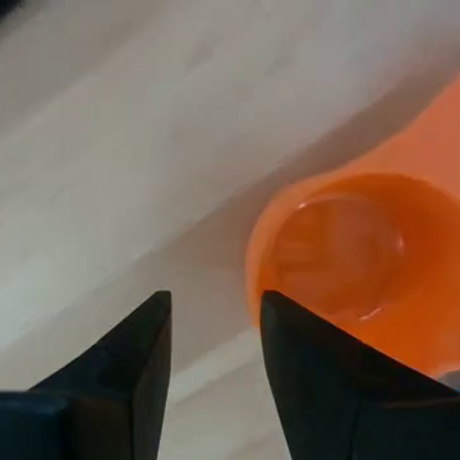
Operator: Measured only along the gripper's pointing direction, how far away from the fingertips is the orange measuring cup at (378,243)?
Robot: 45 mm in the pointing direction.
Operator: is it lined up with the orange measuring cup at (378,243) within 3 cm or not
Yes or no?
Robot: no
